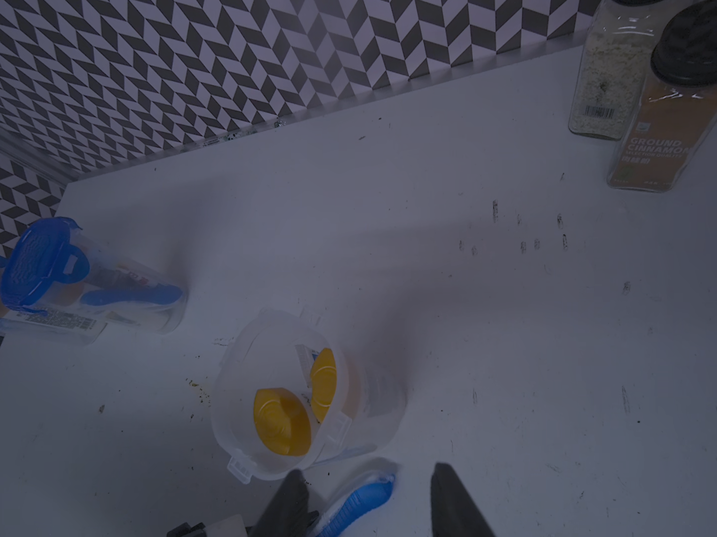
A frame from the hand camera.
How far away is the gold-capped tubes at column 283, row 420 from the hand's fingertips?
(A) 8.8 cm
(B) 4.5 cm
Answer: A
